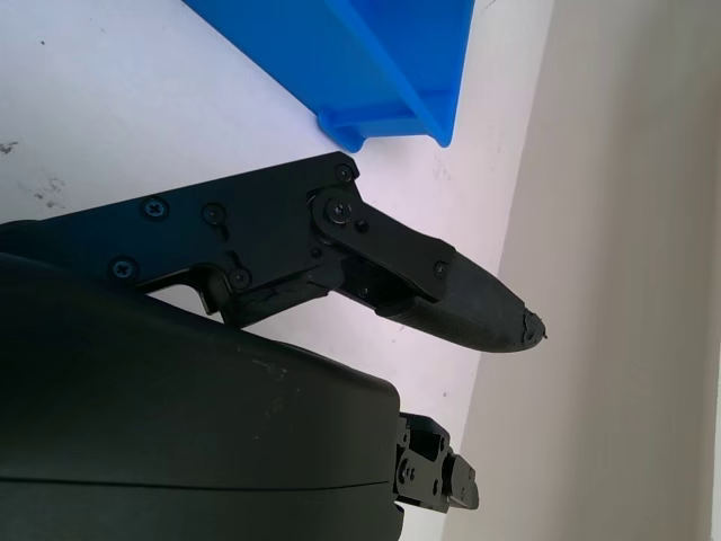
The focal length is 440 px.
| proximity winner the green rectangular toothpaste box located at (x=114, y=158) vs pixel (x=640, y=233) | no green rectangular toothpaste box visible |
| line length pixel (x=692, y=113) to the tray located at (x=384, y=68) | 53.6 centimetres |
